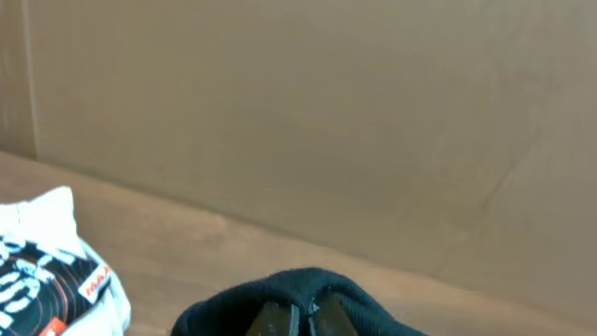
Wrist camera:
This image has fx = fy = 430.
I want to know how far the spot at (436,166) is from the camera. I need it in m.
0.720m
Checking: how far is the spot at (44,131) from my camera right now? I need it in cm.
78.2cm
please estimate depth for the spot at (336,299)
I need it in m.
0.084m
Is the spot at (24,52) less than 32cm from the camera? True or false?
false
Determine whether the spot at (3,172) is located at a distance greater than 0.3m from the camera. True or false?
true
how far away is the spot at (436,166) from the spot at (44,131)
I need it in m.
0.695m
